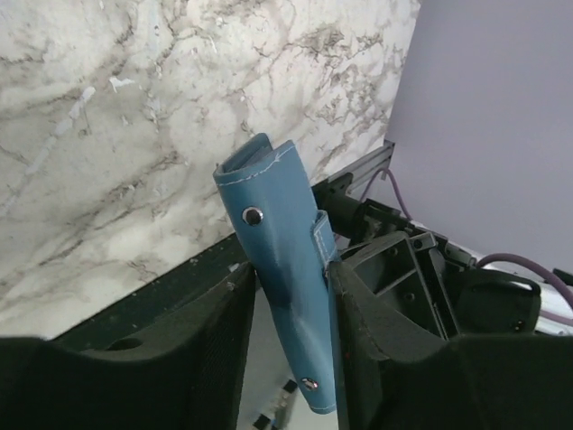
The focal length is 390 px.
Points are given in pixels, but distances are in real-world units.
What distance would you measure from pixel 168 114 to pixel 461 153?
64.6 cm

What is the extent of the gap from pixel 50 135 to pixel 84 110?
0.082 ft

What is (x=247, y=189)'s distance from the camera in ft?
0.418

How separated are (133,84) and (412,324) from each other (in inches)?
9.73

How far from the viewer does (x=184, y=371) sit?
0.229ft

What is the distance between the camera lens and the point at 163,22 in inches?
10.44

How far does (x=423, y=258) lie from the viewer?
24.8 centimetres

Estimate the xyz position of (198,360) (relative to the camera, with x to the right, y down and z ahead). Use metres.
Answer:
(-0.017, 0.029, 0.078)

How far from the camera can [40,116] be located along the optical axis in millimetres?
224

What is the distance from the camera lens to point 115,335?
345 mm

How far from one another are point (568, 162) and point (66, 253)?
0.774 metres

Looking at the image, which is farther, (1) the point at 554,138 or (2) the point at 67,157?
(1) the point at 554,138

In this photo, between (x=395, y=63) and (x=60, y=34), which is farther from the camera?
(x=395, y=63)

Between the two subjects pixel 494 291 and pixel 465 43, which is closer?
pixel 494 291

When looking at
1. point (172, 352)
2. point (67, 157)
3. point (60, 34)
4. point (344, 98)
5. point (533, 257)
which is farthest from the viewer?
point (533, 257)

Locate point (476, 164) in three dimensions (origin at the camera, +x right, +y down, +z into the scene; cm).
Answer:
(38.2, -10.0, 76.0)

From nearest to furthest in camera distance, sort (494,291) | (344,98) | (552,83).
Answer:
(494,291)
(344,98)
(552,83)

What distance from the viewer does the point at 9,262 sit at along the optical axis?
241 millimetres

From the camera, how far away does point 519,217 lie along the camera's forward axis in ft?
2.455

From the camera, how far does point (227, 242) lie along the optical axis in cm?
44.4

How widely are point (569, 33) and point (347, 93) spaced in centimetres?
39.2

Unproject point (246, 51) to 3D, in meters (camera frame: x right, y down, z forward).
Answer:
(-0.034, -0.143, 0.347)

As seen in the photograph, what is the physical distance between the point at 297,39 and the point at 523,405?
0.423 m
